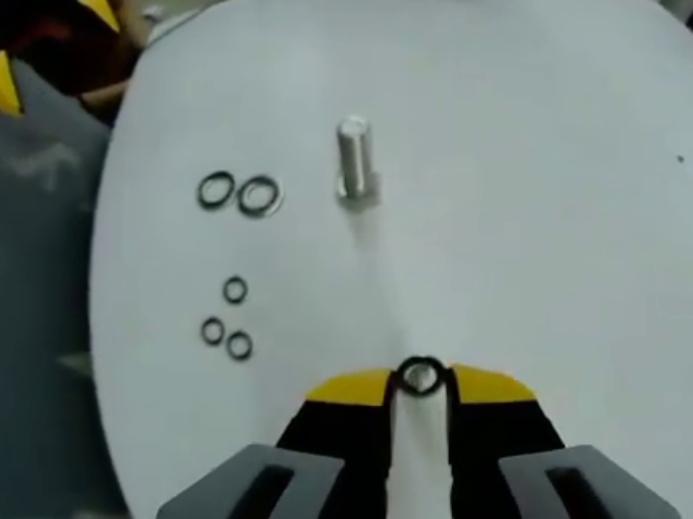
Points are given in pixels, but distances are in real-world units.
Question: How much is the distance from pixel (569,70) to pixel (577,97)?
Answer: 5.5 centimetres

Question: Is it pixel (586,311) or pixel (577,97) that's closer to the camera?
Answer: pixel (586,311)

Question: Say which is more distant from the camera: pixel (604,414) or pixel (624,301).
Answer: pixel (624,301)

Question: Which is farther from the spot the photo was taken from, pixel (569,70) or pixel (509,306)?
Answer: pixel (569,70)

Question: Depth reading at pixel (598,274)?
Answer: 20.0 centimetres

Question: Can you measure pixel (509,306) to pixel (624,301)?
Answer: 9.7 centimetres

